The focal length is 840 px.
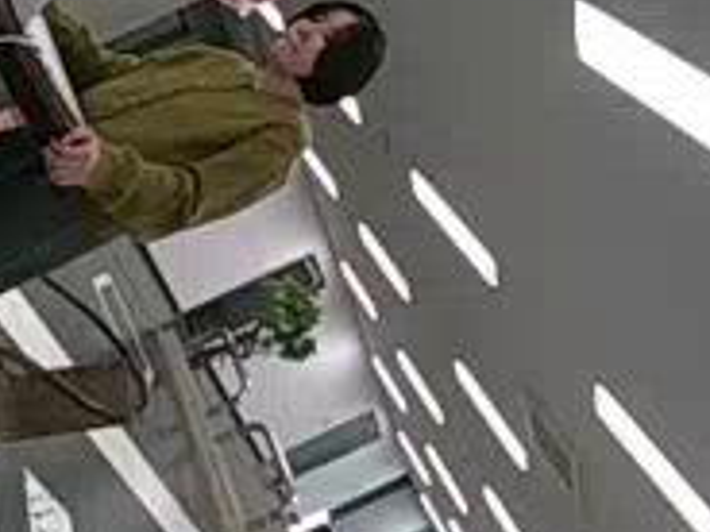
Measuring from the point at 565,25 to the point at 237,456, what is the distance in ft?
17.761

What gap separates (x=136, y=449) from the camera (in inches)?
213.40

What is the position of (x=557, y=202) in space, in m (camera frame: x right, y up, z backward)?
(1.023, 0.327, -4.446)

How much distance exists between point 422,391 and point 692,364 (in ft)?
13.290

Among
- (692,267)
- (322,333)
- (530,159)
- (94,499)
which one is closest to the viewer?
(692,267)

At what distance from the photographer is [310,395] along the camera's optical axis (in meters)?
7.940

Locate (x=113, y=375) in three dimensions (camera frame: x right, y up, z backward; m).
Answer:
(-0.658, -0.299, -2.220)

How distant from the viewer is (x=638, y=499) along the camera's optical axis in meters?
5.187

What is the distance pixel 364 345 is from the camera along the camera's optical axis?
26.318 feet

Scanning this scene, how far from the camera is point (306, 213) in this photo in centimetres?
775.5

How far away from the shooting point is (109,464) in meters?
4.567

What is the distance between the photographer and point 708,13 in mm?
2748

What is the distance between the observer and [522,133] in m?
4.456

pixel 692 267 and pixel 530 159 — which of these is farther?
pixel 530 159

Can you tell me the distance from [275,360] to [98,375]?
572.4 centimetres

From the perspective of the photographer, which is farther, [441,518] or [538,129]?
[441,518]

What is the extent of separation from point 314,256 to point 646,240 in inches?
171.43

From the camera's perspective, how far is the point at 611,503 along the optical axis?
222.56 inches

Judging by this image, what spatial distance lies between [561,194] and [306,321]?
3907 millimetres

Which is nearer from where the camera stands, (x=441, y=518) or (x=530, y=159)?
(x=530, y=159)

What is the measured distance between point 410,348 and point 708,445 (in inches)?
160.86

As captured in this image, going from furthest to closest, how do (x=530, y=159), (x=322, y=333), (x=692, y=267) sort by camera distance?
(x=322, y=333)
(x=530, y=159)
(x=692, y=267)

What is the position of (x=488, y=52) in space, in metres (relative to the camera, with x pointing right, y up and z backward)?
(0.671, 1.107, -4.432)
